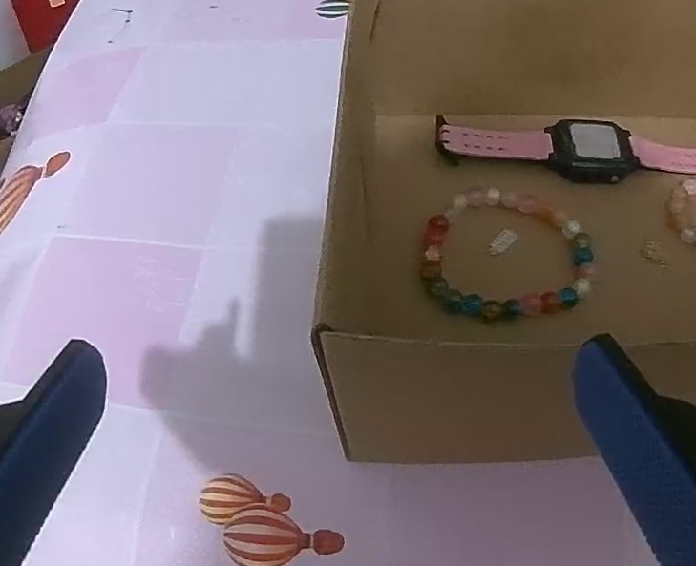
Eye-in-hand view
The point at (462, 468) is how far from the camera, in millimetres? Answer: It's about 230 mm away.
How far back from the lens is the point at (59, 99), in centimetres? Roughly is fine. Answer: Its depth is about 39 cm.
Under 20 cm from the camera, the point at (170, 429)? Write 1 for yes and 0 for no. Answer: 0
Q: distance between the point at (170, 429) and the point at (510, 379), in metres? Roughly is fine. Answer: It comes to 0.16 m.
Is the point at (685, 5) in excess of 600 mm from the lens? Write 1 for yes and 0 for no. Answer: 0
